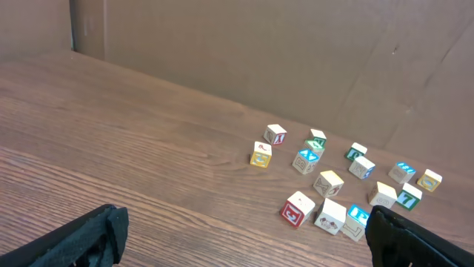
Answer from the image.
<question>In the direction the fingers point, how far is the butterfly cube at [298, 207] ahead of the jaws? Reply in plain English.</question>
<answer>Along where the gripper points, the separation between its tips and the butterfly cube at [298, 207] is 0.165 m.</answer>
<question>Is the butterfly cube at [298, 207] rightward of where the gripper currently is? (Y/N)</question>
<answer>Y</answer>
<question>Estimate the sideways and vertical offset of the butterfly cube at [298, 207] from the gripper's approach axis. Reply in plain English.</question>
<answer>The alignment correction needed for the butterfly cube at [298, 207] in the gripper's frame is 0.079 m right and 0.147 m down.</answer>
